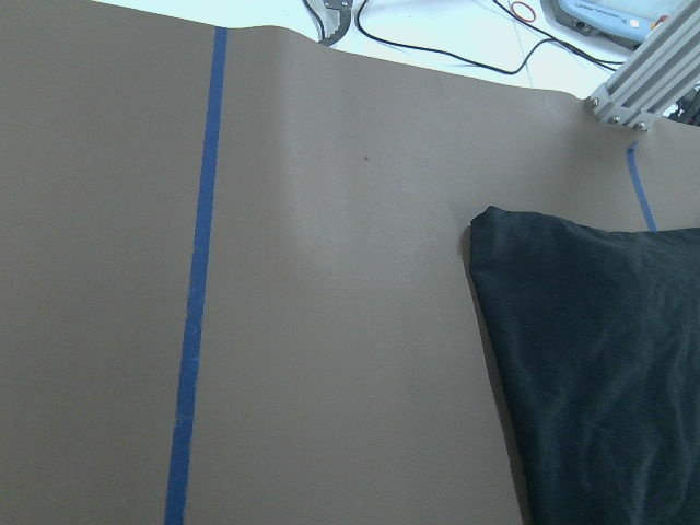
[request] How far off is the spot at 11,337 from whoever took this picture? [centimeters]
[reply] 28.0 cm.
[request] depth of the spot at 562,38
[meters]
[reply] 0.761 m.
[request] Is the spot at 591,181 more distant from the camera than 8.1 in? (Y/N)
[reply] Y.
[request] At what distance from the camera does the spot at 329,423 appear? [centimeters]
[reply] 30.9 cm.
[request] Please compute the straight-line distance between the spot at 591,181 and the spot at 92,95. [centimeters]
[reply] 42.7 cm.
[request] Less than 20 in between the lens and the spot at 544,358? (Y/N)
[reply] Y.
